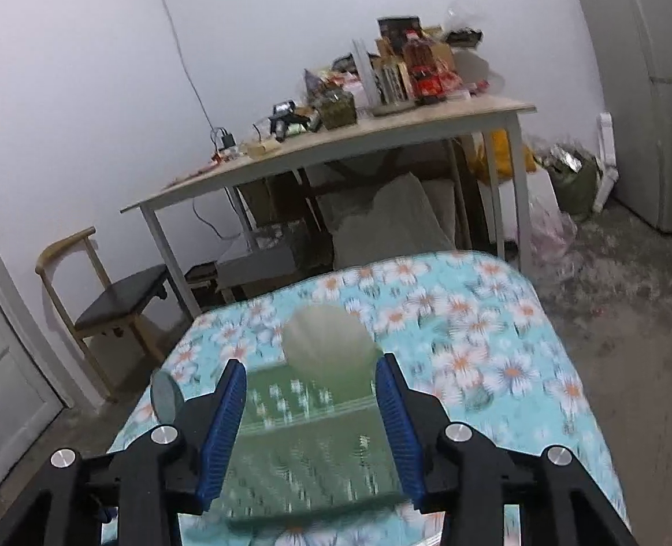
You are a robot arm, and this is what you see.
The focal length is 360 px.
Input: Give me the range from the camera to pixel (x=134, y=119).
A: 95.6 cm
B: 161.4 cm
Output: B: 161.4 cm
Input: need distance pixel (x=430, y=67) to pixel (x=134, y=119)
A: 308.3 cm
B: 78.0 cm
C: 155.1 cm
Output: C: 155.1 cm
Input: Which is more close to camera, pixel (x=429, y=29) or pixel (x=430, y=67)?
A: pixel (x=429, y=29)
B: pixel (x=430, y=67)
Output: B: pixel (x=430, y=67)
